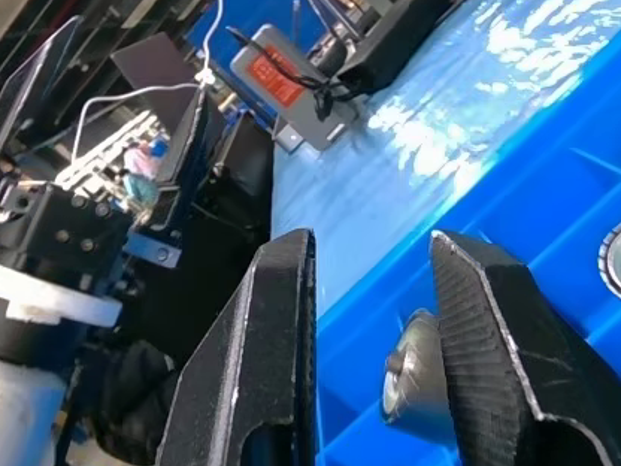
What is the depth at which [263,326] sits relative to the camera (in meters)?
0.07

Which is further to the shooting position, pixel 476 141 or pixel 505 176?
pixel 476 141

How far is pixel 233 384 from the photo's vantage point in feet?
0.22

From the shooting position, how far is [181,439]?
0.06m

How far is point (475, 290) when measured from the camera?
79mm

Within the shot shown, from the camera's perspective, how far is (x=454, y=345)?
0.283 feet

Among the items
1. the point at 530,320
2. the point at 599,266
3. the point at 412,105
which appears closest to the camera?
the point at 530,320

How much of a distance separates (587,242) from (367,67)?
0.58 m

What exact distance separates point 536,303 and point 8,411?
270 mm

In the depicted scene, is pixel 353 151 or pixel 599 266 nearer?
pixel 599 266

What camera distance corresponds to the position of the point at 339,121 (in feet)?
2.54

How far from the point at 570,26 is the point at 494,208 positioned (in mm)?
247

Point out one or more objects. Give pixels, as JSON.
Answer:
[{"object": "roller", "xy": [409, 362]}]

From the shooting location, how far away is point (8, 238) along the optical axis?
272 millimetres

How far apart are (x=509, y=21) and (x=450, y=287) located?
1.703ft

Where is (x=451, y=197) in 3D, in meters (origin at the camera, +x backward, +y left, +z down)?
(-0.265, -0.064, -0.016)

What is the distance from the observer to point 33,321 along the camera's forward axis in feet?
0.90

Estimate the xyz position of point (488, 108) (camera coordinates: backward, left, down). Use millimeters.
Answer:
(-448, -138, -96)
